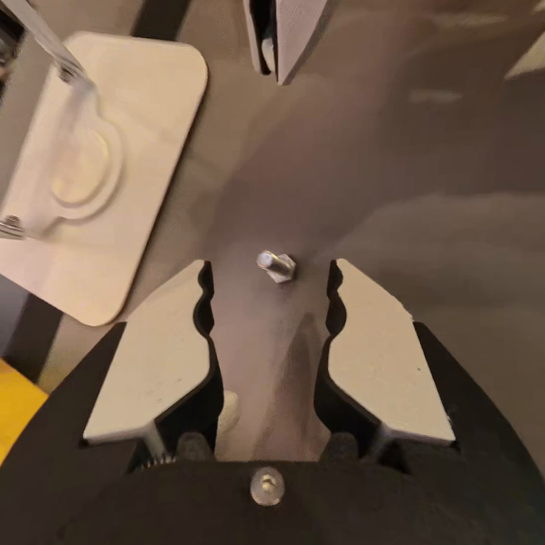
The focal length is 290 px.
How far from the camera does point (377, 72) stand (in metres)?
0.183

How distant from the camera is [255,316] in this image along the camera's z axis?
18.6 centimetres

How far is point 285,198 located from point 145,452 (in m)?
0.161

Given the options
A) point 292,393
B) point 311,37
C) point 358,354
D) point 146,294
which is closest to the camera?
point 358,354

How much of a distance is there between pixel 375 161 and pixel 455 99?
5.2 centimetres

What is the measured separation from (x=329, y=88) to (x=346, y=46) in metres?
0.028

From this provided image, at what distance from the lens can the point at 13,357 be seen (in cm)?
24.8

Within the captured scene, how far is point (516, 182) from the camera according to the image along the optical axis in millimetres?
153

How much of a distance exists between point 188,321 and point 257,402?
11.4 centimetres

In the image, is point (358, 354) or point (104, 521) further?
point (358, 354)

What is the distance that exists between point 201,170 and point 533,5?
8.21 inches

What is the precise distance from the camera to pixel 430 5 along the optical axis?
0.586 feet

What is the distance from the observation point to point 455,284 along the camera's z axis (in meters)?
0.155

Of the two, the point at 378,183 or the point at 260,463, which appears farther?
the point at 378,183

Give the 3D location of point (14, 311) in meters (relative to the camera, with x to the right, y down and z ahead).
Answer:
(-0.232, 0.036, 0.254)

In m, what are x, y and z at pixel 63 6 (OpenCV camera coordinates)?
(-0.196, -0.249, 0.281)

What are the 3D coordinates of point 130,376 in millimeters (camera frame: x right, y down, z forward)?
(-36, 27, 71)

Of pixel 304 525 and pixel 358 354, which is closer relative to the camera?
pixel 304 525

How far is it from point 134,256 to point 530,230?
245 mm

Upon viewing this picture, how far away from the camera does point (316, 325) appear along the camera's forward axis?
0.174 m

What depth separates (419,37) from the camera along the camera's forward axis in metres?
0.178

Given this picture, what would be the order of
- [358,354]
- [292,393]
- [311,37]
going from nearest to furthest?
[358,354], [311,37], [292,393]

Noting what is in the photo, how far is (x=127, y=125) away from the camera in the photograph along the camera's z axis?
23.4 cm
